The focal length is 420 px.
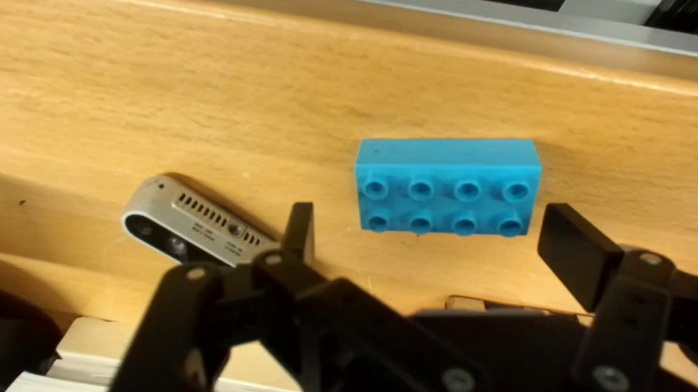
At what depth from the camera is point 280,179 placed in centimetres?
18.5

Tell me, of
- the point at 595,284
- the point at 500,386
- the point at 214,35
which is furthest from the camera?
the point at 214,35

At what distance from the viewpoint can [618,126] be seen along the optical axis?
0.15 metres

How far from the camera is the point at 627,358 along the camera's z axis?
0.233 ft

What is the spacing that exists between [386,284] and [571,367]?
0.14 meters

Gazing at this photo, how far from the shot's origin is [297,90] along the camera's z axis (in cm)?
15.8

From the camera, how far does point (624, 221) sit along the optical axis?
169 mm

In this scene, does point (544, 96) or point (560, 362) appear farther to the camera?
point (544, 96)

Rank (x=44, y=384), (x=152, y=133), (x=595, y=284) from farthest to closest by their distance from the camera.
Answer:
(x=44, y=384) → (x=152, y=133) → (x=595, y=284)

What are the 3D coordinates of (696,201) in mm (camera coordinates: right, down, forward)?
(132, 2, 159)

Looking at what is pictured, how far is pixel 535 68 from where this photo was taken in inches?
5.52

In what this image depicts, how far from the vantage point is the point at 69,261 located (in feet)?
0.82

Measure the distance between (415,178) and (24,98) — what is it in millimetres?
170

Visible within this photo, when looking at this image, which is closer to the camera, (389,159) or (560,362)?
(560,362)

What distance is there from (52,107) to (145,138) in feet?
0.14

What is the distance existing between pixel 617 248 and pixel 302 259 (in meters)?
0.09

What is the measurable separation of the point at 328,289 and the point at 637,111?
12.5 cm

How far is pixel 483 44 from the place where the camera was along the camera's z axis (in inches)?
5.63

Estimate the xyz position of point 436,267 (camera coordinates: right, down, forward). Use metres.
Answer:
(0.042, 0.035, 0.203)

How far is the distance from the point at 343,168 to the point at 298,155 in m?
0.02

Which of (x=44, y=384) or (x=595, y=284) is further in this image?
(x=44, y=384)

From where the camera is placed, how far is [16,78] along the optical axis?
0.579 ft

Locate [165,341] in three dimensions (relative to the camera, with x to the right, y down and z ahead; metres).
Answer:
(-0.036, 0.029, 0.083)
